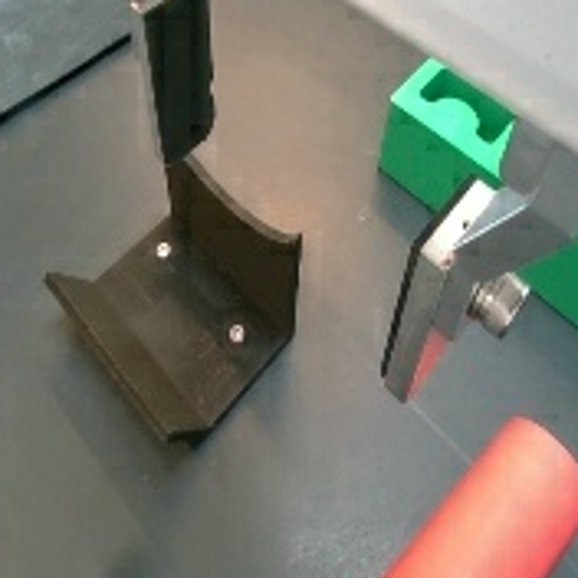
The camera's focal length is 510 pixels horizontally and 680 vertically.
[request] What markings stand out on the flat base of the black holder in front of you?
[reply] Two shiny screw heads stand out against its dark surface.
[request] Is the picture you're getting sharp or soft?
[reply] It is rather soft and grainy, with fine details blurred.
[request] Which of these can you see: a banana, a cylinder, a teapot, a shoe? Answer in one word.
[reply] Cylinder
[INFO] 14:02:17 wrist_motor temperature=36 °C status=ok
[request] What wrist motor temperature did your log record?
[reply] 36 °C
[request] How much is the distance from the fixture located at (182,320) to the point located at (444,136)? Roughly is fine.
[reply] 0.21 meters
